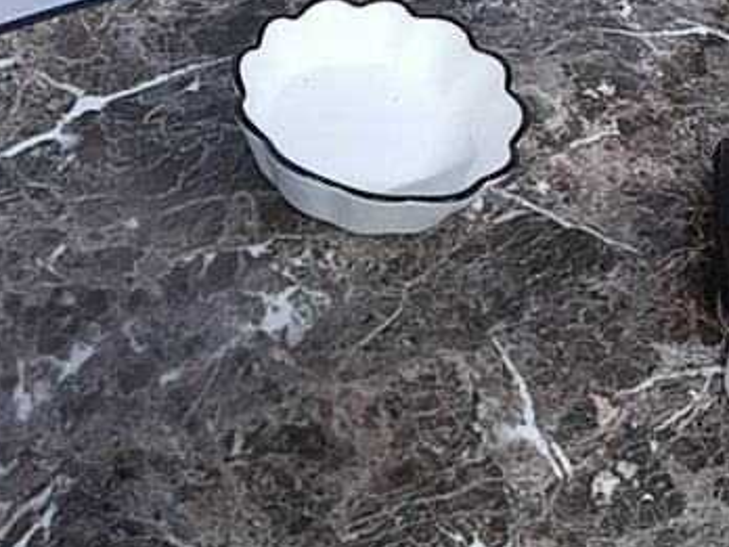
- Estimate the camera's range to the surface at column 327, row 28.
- 14.4 in.
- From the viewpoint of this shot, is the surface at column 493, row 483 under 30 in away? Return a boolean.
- True
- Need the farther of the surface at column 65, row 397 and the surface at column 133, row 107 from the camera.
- The surface at column 133, row 107.
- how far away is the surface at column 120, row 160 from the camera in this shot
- 13.5 in.
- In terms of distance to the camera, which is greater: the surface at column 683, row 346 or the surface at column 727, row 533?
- The surface at column 683, row 346.
